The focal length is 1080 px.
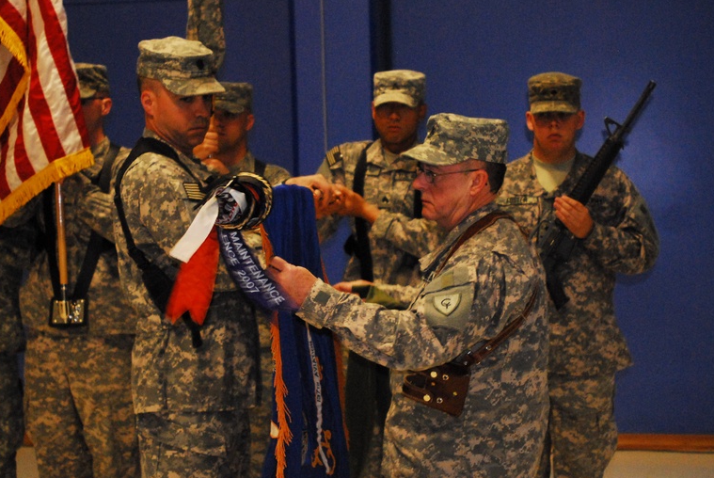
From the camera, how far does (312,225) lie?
10.0 feet

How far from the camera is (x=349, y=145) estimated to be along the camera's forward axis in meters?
4.31

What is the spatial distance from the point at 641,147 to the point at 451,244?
3.16 m

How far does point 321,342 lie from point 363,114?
95.2 inches

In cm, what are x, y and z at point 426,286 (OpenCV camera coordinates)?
(17, 12, 266)

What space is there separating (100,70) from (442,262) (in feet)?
6.68

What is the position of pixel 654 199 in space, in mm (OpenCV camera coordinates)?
(1557, -204, 5635)

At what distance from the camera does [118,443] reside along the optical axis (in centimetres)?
403

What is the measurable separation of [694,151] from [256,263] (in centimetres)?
351

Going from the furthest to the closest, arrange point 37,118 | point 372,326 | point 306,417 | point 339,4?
1. point 339,4
2. point 37,118
3. point 306,417
4. point 372,326

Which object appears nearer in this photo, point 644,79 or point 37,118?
point 37,118

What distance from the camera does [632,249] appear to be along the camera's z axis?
381cm

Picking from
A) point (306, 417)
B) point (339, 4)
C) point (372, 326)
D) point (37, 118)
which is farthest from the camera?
point (339, 4)

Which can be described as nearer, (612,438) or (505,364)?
(505,364)

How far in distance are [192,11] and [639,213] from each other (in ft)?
5.89

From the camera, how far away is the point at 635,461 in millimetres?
5476

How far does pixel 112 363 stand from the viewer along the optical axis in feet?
13.2

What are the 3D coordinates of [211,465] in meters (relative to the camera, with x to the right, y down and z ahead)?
(-0.43, 0.66, 3.16)

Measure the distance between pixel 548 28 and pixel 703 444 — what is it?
2302 millimetres

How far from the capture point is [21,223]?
13.3 ft

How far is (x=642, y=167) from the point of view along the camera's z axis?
5.63 metres

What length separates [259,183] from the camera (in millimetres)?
2660
